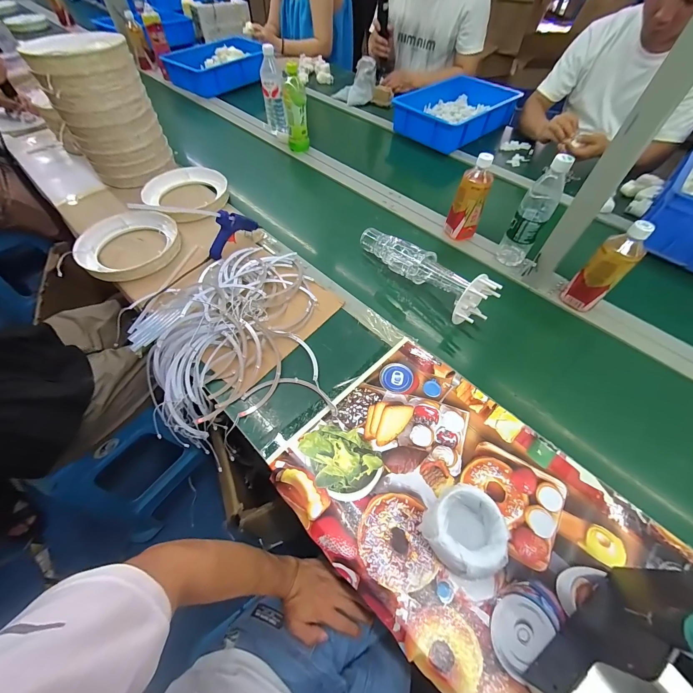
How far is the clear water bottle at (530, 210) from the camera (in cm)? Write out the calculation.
Edges: (566, 153), (505, 265)
True size ≈ 26.7 cm
Size in pixels = √((566 - 505)² + (265 - 153)²) = 128 px
Focal length ≈ 310 px
Depth = focal length · true size / size in pixels = 310 · 26.7 / 128 = 64.7 cm
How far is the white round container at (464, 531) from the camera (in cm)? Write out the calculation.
Edges: (436, 499), (504, 567)
True size ≈ 12.4 cm
Size in pixels = √((504 - 436)² + (567 - 499)²) = 96 px
Depth = focal length · true size / size in pixels = 310 · 12.4 / 96 = 40.0 cm
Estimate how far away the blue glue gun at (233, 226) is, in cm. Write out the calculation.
Edges: (209, 258), (255, 221)
True size ≈ 13.4 cm
Size in pixels = √((255 - 209)² + (258 - 221)²) = 59 px
Depth = focal length · true size / size in pixels = 310 · 13.4 / 59 = 70.4 cm
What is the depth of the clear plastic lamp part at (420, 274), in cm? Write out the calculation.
Edges: (360, 236), (500, 296)
True size ≈ 32.5 cm
Size in pixels = √((500 - 360)² + (296 - 236)²) = 152 px
Depth = focal length · true size / size in pixels = 310 · 32.5 / 152 = 66.3 cm
